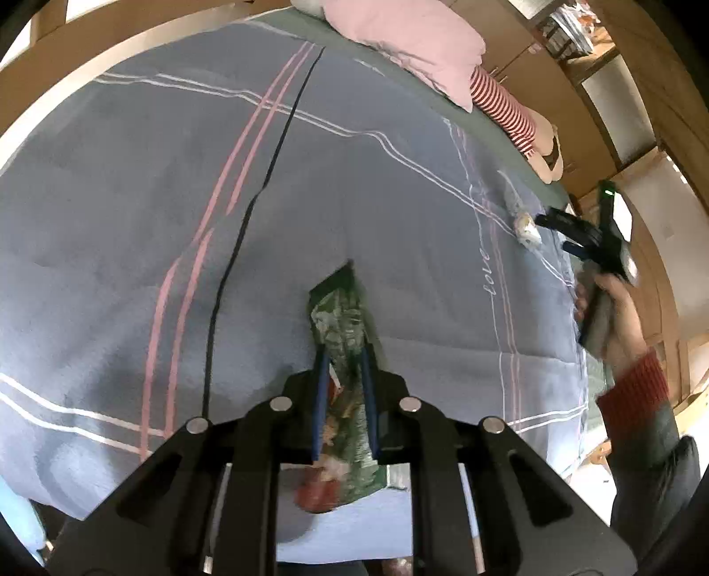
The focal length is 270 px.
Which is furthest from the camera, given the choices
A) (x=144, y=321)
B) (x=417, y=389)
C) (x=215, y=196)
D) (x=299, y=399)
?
(x=417, y=389)

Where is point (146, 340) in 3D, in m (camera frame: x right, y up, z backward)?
(-0.110, -0.031, -0.120)

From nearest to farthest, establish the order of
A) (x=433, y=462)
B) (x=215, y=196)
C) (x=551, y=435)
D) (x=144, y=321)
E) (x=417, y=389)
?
(x=433, y=462)
(x=144, y=321)
(x=215, y=196)
(x=417, y=389)
(x=551, y=435)

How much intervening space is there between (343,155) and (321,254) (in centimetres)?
12.2

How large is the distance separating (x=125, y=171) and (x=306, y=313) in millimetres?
176

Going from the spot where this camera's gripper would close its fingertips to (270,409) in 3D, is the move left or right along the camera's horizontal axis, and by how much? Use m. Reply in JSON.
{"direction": "left", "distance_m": 0.021}

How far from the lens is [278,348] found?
6.23 inches

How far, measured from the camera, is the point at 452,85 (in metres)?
0.543

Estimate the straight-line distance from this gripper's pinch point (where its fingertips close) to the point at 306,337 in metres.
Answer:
0.046

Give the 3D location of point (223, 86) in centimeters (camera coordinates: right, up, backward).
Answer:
(-13.0, 21.5, -21.4)

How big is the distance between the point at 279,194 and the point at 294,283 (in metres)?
0.074

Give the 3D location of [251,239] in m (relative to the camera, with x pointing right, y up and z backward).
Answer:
(-0.062, 0.031, -0.175)

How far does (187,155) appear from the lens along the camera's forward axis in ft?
0.558

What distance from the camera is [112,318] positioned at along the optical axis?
0.112 meters

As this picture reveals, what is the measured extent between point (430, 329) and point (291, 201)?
0.512 ft

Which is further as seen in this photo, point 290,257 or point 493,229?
point 493,229

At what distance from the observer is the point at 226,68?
22.8cm

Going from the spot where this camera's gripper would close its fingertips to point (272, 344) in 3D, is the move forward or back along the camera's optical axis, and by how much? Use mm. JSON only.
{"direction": "forward", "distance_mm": 27}

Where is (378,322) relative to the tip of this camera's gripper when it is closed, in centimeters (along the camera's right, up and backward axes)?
(2.6, 0.7, -7.0)

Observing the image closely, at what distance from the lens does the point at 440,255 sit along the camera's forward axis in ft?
0.875

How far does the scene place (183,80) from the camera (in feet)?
0.628

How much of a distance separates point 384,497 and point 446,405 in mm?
94

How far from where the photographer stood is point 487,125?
0.678 meters

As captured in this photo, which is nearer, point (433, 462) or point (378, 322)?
point (433, 462)

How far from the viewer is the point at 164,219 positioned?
0.485 feet

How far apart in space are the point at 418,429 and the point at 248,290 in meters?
0.131

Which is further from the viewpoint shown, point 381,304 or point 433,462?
point 381,304
